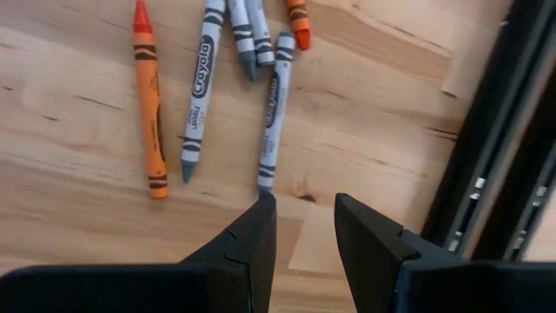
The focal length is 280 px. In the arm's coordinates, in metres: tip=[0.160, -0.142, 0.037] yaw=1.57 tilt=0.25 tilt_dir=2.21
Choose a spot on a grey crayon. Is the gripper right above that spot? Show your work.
Grey crayon: pixel (287, 39)
Where the gripper would land: (283, 168)
Offset right in the image: about 0.001 m
Offset up in the image: about 0.069 m
Image right, in the arm's axes = (cos(yaw), sin(yaw)) = (cos(1.57), sin(1.57)) = (0.001, 1.000)
Image up, in the arm's axes = (-sin(yaw), cos(yaw)) = (-1.000, 0.001)
Move = offset right * image right + offset up * image up = 0.001 * (0.001, 1.000) + 0.069 * (-1.000, 0.001) = (-0.069, 0.001) m
Target = tip + move = (0.160, -0.142) + (-0.069, 0.001) = (0.091, -0.141) m
Distance to move = sqrt((-0.069)^2 + 0.001^2) = 0.069 m
Lined up (within 0.02 m)? 0.069 >= 0.02, so no
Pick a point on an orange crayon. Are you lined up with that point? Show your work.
Orange crayon: pixel (143, 39)
Where the gripper would land: (283, 168)
Offset right in the image: about -0.066 m
Offset up in the image: about 0.066 m
Image right, in the arm's axes = (cos(yaw), sin(yaw)) = (cos(1.57), sin(1.57)) = (0.001, 1.000)
Image up, in the arm's axes = (-sin(yaw), cos(yaw)) = (-1.000, 0.001)
Move = offset right * image right + offset up * image up = -0.066 * (0.001, 1.000) + 0.066 * (-1.000, 0.001) = (-0.066, -0.066) m
Target = tip + move = (0.160, -0.142) + (-0.066, -0.066) = (0.094, -0.208) m
Distance to move = sqrt((-0.066)^2 + (-0.066)^2) = 0.093 m
Lined up (within 0.02 m)? 0.093 >= 0.02, so no
